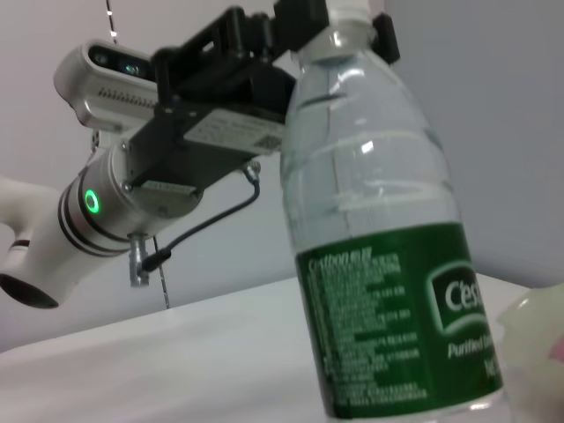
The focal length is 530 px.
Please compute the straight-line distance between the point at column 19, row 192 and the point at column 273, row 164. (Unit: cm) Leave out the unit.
42.6

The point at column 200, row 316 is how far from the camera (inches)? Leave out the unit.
26.1

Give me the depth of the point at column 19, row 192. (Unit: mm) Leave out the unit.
393

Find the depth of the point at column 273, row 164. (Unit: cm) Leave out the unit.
77.7

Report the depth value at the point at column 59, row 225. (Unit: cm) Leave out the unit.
31.7

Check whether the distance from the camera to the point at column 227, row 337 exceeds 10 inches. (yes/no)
yes

